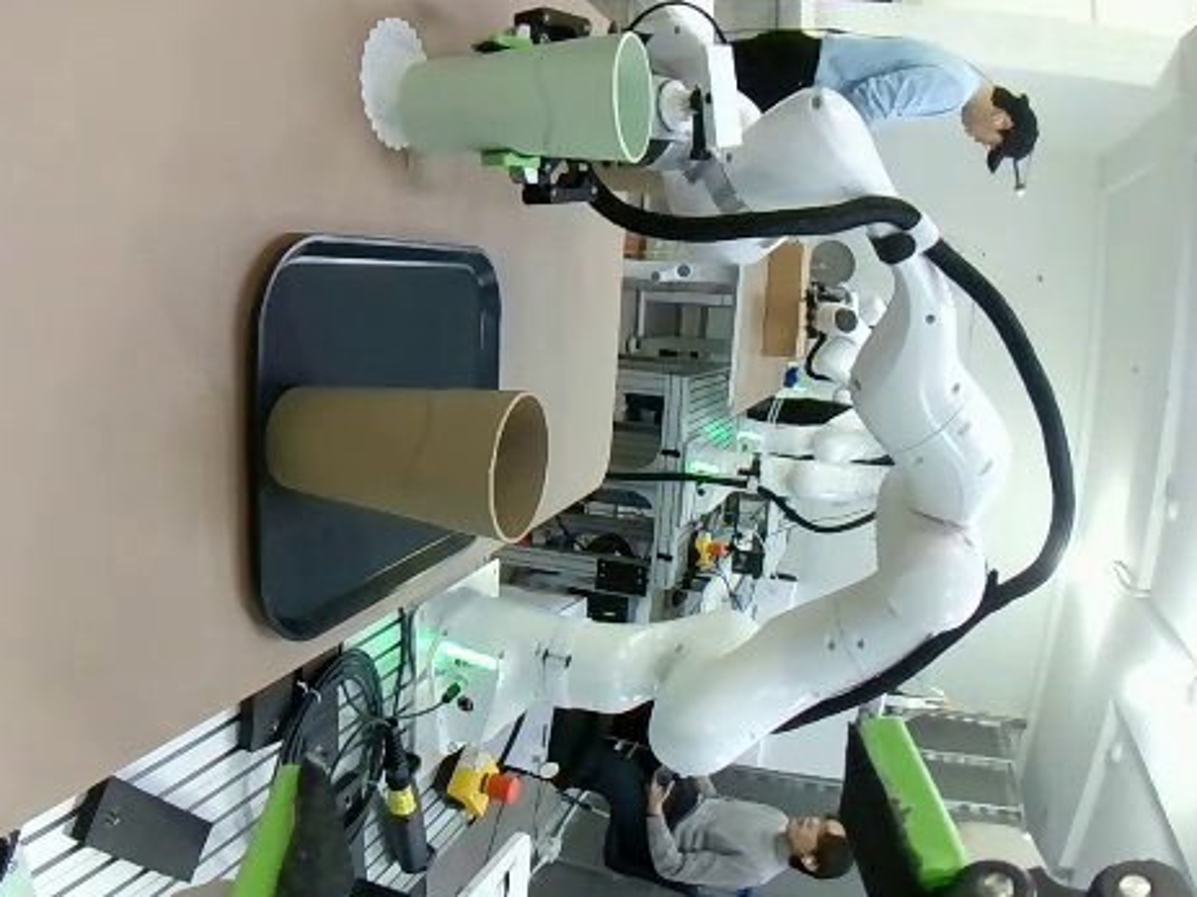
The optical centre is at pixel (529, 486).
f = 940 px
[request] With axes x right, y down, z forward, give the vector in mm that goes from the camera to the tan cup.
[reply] [-47, -13, 501]
